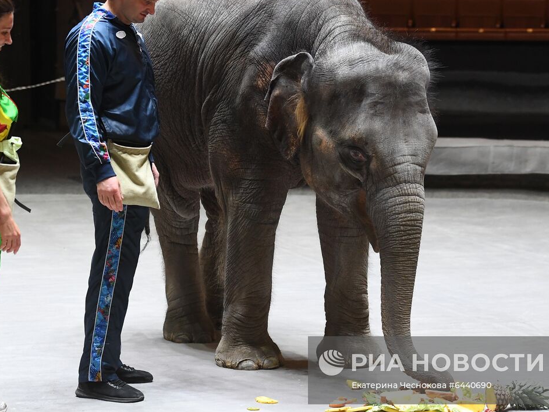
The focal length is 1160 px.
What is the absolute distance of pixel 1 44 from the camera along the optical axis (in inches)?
156

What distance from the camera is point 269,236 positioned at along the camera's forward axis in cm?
500

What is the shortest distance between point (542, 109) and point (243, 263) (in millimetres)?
8336

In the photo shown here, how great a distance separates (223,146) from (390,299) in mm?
1143

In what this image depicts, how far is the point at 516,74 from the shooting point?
12.7m

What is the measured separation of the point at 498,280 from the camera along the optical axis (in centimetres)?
714

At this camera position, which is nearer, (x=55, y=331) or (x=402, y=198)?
(x=402, y=198)

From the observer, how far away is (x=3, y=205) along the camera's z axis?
12.4 feet

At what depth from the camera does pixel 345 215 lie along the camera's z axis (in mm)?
4734

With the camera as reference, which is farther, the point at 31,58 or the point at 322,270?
the point at 31,58

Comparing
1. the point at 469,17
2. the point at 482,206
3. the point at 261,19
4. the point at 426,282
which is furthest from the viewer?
the point at 469,17

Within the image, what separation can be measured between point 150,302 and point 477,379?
2.42 metres

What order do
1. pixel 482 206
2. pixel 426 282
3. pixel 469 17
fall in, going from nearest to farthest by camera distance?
pixel 426 282 < pixel 482 206 < pixel 469 17

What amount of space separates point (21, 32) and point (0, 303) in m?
12.3

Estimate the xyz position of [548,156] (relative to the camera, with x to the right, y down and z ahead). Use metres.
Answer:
(2.61, -0.47, 11.04)

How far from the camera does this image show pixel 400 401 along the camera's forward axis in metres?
4.27

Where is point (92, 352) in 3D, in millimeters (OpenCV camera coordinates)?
(-682, 551, 4410)

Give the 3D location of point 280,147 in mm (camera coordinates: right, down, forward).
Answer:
(24, -238, 4751)

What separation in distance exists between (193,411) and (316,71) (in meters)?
1.39

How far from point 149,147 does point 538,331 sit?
2384 millimetres

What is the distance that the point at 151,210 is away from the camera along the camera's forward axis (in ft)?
21.2

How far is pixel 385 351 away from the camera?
5246 millimetres
